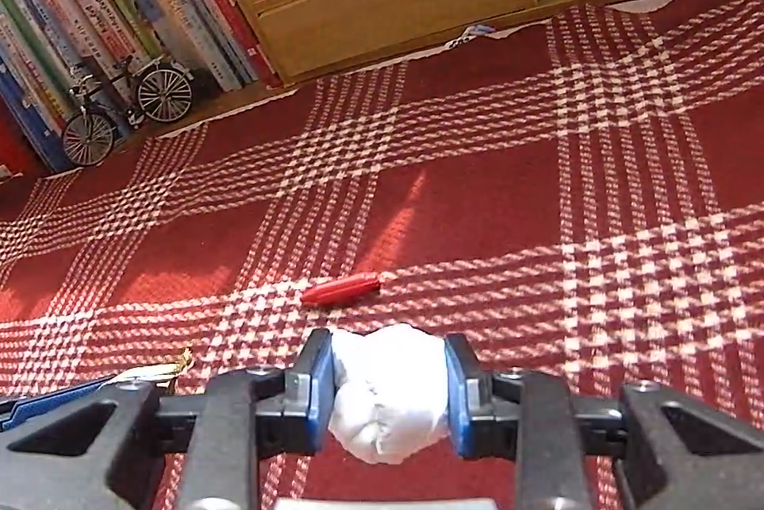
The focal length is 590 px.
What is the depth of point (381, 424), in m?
0.121
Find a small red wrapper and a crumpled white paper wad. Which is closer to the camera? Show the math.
Small red wrapper: pixel (343, 290), depth: about 31.3 cm
Crumpled white paper wad: pixel (390, 399), depth: about 12.2 cm
Comparison: 12.2 < 31.3
Closer to the camera: crumpled white paper wad
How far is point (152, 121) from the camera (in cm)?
64.5
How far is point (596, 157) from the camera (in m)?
0.323
